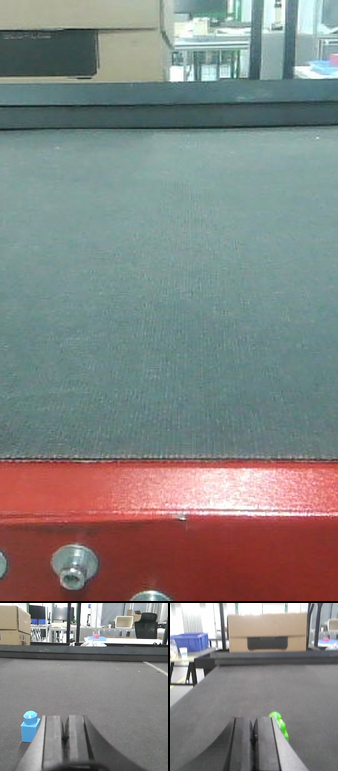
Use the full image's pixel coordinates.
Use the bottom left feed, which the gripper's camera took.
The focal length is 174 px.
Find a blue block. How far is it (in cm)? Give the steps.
Position in the image: (30, 726)
Opposite edges: (26, 741), (33, 710)
Size in pixels = sqrt((33 - 26)^2 + (741 - 710)^2) = 32 px
True size ≈ 6.2 cm
Depth = focal length * true size / size in pixels = 174 * 6.2 / 32 = 33.7 cm
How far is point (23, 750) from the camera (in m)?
0.32
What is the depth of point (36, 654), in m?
1.02
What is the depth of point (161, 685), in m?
0.65
